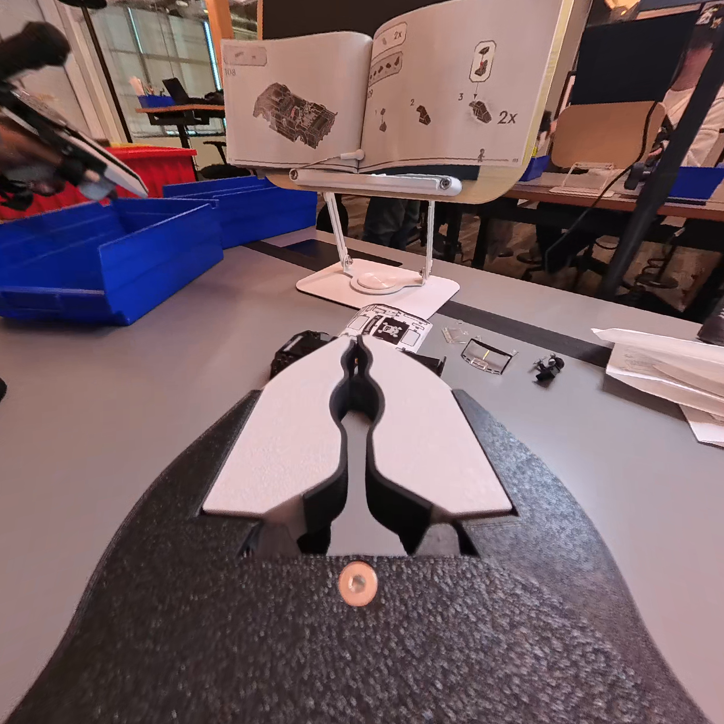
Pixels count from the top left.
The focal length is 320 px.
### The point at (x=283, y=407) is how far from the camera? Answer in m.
0.090 m.

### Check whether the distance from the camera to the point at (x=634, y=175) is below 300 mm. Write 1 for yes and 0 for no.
0

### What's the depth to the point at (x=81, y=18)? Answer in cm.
423.6 cm.

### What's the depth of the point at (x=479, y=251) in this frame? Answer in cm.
196.8 cm.

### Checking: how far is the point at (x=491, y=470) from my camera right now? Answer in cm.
7.2 cm.

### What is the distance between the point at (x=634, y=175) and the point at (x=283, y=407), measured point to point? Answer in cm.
57.2 cm.

